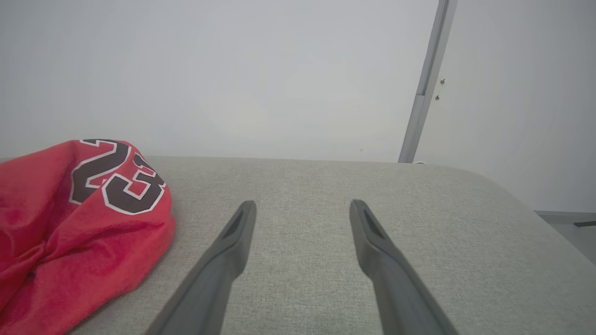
range to the point at (121,32) (cm): 46
range to the point at (64,117) (cm): 56
range to the point at (525,187) (cm): 73
range to the point at (457,225) (cm): 28
range to the point at (309,23) (cm): 46
range to the point at (485,197) (cm): 34
